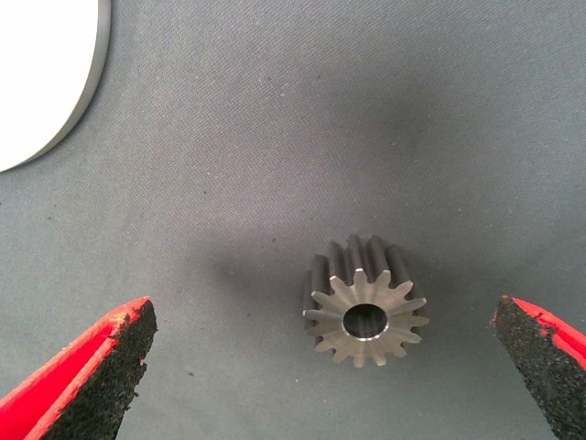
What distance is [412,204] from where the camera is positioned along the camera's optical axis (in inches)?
4.97

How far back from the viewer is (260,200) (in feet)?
0.42

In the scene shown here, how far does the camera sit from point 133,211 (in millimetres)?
133

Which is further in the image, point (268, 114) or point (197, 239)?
point (197, 239)

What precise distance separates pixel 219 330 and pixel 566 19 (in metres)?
0.16

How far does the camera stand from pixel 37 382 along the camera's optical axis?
0.207ft

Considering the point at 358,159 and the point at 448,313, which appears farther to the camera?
the point at 448,313

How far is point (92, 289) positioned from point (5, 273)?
37 millimetres

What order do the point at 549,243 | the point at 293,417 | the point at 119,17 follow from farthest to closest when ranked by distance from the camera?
the point at 293,417 > the point at 549,243 > the point at 119,17

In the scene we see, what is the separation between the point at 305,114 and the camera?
11.6 centimetres

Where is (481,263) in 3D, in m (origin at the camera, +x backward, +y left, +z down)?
(-0.134, -0.071, 0.014)

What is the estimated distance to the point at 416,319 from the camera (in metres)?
0.12

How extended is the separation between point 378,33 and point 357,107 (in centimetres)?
2.2

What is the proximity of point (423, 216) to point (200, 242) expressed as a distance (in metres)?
0.08

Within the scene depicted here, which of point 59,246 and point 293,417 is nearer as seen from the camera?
point 59,246

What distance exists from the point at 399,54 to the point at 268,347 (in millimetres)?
125

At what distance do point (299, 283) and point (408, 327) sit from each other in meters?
0.04

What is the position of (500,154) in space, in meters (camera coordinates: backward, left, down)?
(-0.118, -0.069, -0.024)

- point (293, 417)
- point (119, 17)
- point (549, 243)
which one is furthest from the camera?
point (293, 417)

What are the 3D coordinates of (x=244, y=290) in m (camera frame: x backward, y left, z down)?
(-0.145, 0.021, 0.026)

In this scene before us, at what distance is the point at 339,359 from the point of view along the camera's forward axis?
12.6 centimetres

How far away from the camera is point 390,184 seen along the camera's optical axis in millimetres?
124

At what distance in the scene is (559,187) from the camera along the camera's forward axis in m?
0.12
